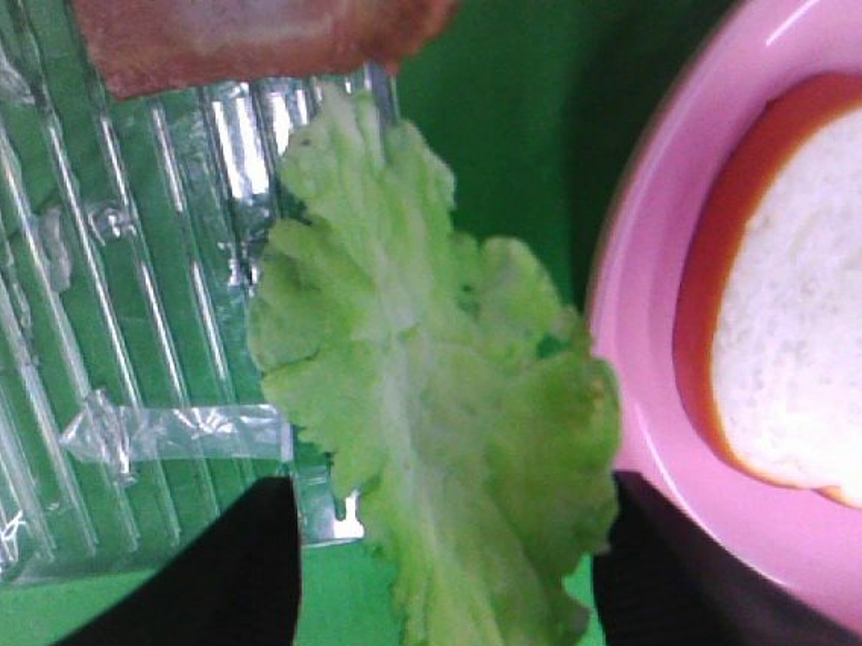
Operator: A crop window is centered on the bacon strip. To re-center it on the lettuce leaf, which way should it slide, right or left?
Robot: right
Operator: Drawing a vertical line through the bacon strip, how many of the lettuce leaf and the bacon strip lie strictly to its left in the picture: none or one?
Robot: none
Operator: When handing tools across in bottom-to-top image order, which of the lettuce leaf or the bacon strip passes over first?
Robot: the lettuce leaf
